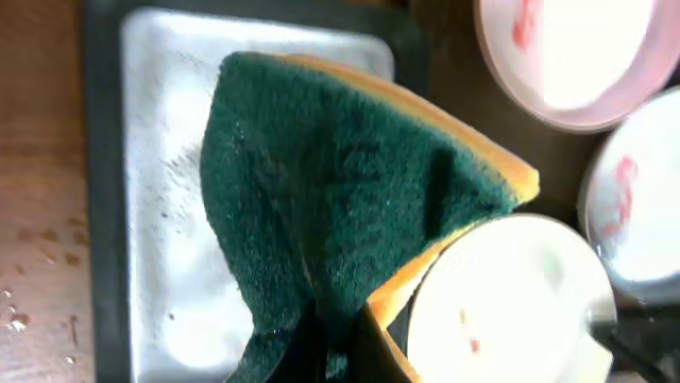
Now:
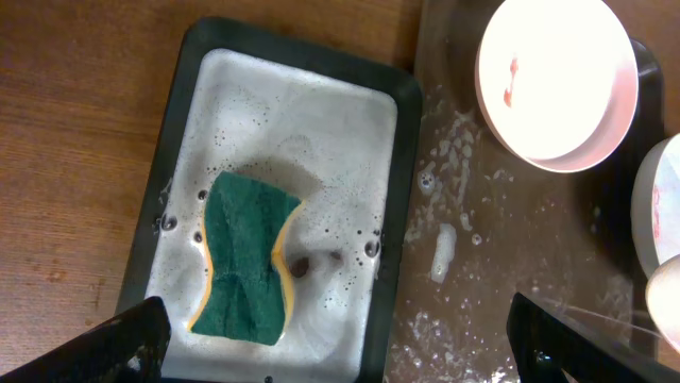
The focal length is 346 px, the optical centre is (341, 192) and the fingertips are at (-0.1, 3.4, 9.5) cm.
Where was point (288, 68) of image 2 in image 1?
[243, 22]
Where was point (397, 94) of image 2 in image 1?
[391, 39]
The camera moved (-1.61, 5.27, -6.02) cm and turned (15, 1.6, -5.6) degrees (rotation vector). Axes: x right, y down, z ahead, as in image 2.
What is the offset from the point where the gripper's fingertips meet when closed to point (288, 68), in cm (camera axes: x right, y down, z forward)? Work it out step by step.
Match in image 1: (243, 22)
Lens distortion: small
With the camera's turn undone = (243, 22) rotated by (-15, -1.6, 5.6) degrees = (253, 115)
Disparity in y = 115 − 68 = 47 px
Pixels from centre = 115 − 192 = -77 px
Depth = (focal length × move down − pixels from centre × move ahead) ÷ disparity = (346 × 5.27 − (-77) × (-6.02)) ÷ 47 = (1823.42 − 463.54) ÷ 47 = 1359.88 ÷ 47 = 28.9 cm
Right of the camera = (x − centre x) × depth ÷ focal length = (288 − 341) × 28.9 ÷ 346 = -4.4 cm
Down from the camera = (y − centre y) × depth ÷ focal length = (68 − 192) × 28.9 ÷ 346 = -10.4 cm
Offset = (right, down, depth) − fingertips = (-4.4, -10.4, 28.9) − (-0.1, 3.4, 9.5) = (-4.3, -13.8, 19.4) cm
Between the fingers? no
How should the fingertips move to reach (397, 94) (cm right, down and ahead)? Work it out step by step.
Match in image 1: (391, 39)
Lens distortion: small
With the camera's turn undone = (391, 39) rotated by (-15, -1.6, 5.6) degrees = (387, 143)
Disparity in y = 143 − 94 = 49 px
Pixels from centre = 143 − 192 = -49 px
Depth = (focal length × move down − pixels from centre × move ahead) ÷ disparity = (346 × 5.27 − (-49) × (-6.02)) ÷ 49 = (1823.42 − 294.98) ÷ 49 = 1528.44 ÷ 49 = 31.2 cm
Right of the camera = (x − centre x) × depth ÷ focal length = (397 − 341) × 31.2 ÷ 346 = 5.0 cm
Down from the camera = (y − centre y) × depth ÷ focal length = (94 − 192) × 31.2 ÷ 346 = -8.8 cm
Offset = (right, down, depth) − fingertips = (5.0, -8.8, 31.2) − (-0.1, 3.4, 9.5) = (5.1, -12.2, 21.7) cm
Between the fingers? no
